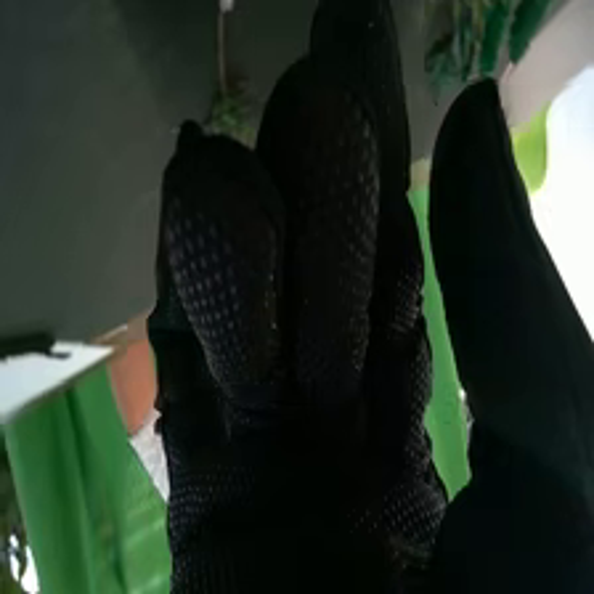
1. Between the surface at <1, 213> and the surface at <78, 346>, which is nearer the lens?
the surface at <1, 213>
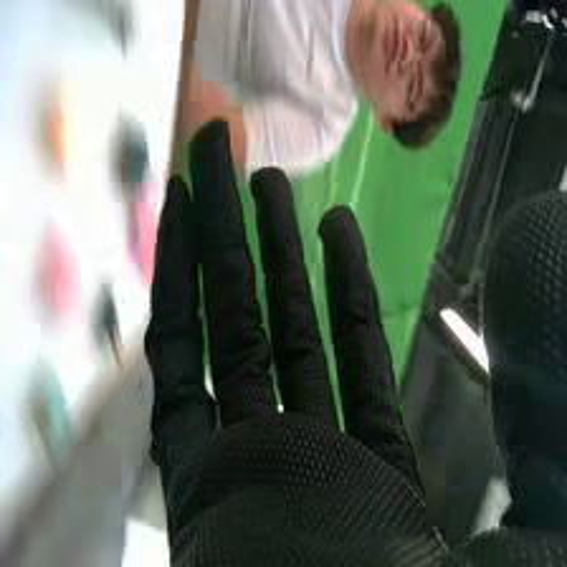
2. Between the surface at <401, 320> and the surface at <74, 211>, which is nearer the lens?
the surface at <74, 211>
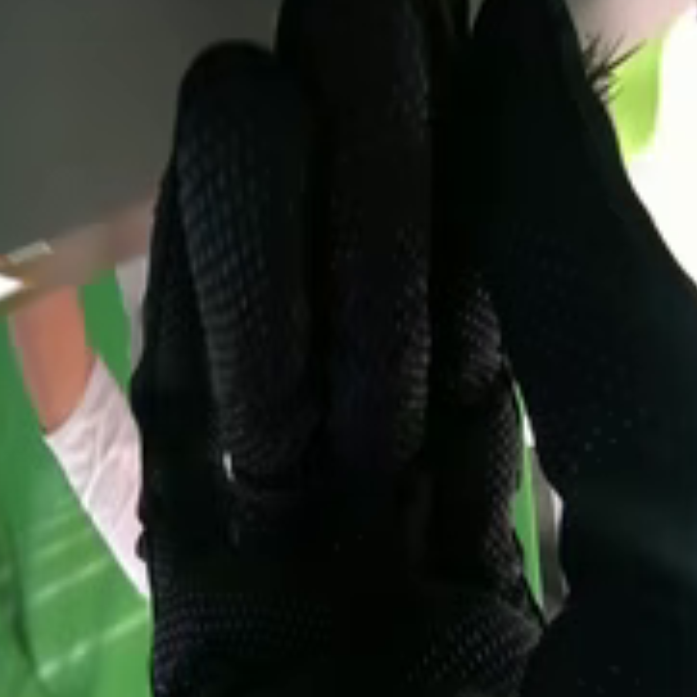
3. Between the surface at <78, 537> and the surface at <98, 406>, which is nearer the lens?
the surface at <98, 406>
